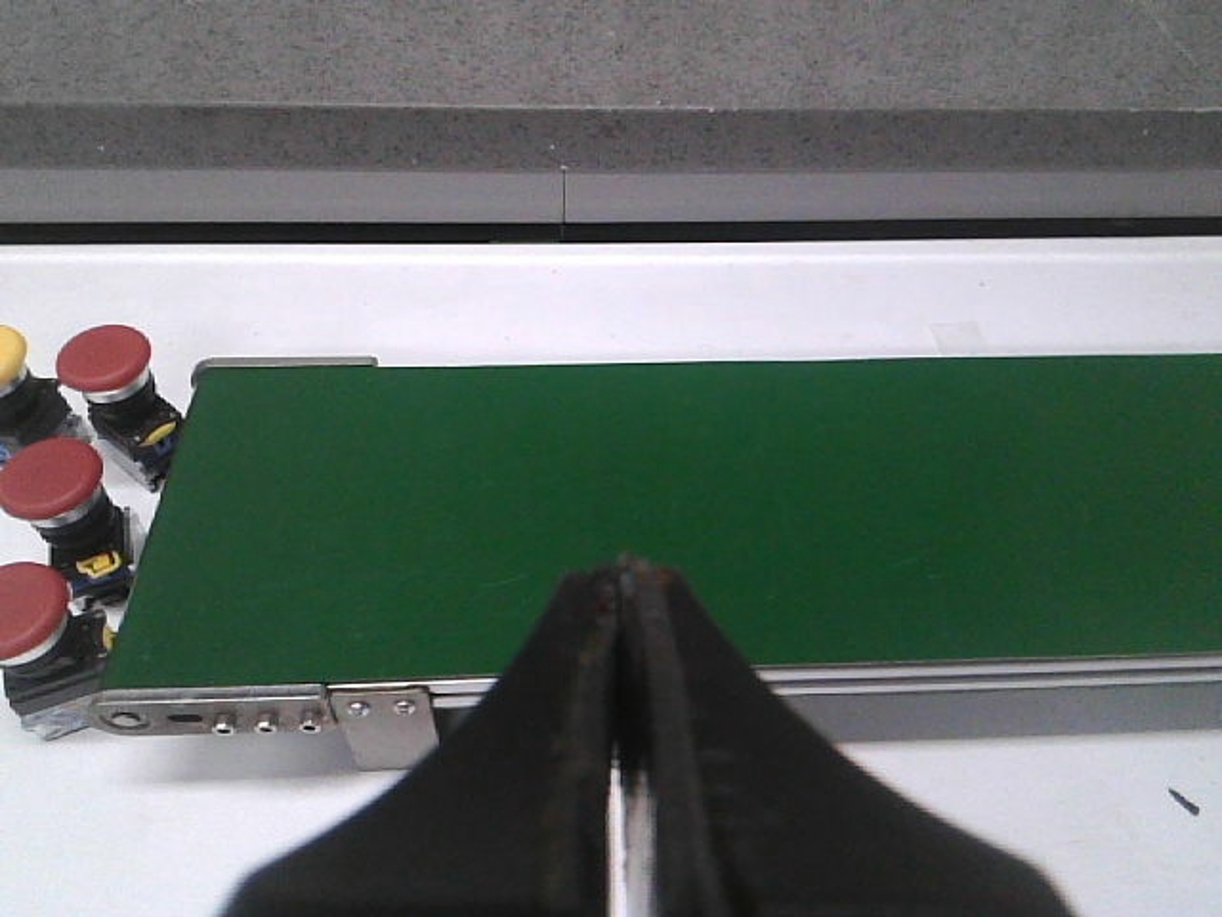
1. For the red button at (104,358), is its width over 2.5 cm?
Yes.
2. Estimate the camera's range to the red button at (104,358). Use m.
0.403
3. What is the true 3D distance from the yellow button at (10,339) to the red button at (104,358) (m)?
0.043
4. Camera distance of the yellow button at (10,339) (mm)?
407
